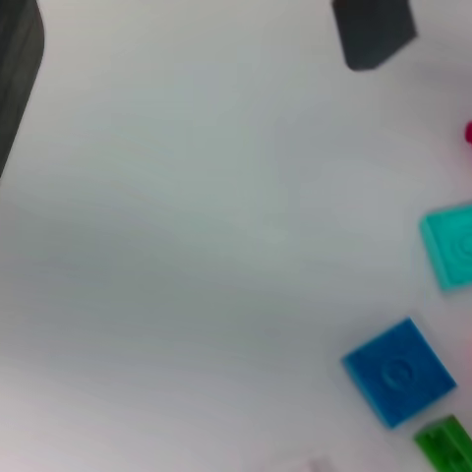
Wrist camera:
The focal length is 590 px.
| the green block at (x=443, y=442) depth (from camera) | 0.227 meters. |
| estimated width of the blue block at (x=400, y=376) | 0.033 meters. |
